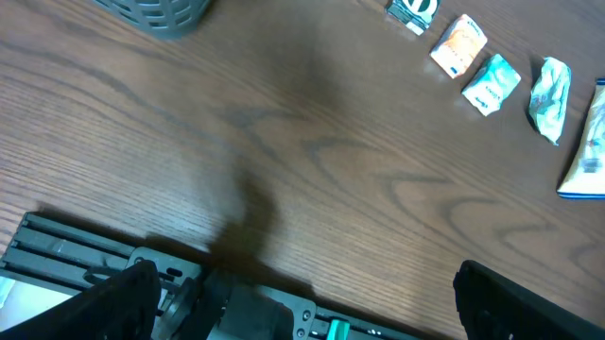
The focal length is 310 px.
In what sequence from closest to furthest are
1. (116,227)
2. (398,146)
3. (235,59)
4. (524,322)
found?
(524,322) → (116,227) → (235,59) → (398,146)

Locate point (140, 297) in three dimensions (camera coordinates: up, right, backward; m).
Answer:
(-0.035, -0.046, -0.085)

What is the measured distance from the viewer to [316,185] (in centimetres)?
37.7

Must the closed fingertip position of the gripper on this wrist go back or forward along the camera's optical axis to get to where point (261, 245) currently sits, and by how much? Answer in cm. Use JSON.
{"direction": "forward", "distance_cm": 25.8}

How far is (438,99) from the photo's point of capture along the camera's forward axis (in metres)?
0.44

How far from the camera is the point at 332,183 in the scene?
0.38 m

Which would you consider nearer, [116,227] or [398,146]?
[116,227]

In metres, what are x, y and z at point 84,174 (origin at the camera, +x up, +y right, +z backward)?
(-0.003, -0.226, -0.313)

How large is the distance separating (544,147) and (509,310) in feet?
1.75

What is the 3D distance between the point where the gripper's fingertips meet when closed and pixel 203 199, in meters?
0.27

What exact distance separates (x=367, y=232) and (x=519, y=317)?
0.33 metres

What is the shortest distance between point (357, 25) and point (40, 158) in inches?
15.80

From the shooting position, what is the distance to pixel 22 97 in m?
0.30

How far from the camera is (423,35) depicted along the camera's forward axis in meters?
0.44

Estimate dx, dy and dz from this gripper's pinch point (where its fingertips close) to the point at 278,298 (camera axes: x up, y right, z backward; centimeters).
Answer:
(-10.2, -2.7, -22.9)

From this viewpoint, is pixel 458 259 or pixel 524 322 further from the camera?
pixel 458 259

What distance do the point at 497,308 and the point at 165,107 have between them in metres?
0.35

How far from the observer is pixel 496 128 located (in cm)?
46.1

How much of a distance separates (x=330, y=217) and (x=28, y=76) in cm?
35.5

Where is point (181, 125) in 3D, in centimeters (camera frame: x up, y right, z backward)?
(5.1, -13.8, -34.2)

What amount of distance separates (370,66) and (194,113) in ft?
0.78

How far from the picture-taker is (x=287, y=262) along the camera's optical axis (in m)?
0.36

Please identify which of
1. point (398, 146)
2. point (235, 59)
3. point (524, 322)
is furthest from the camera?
point (398, 146)

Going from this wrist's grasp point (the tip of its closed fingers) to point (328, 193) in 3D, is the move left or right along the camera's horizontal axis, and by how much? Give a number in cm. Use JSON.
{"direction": "right", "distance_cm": 3.1}

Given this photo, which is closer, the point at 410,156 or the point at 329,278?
the point at 329,278

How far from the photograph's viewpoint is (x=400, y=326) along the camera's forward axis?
1.278ft

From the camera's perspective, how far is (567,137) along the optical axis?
0.50 m
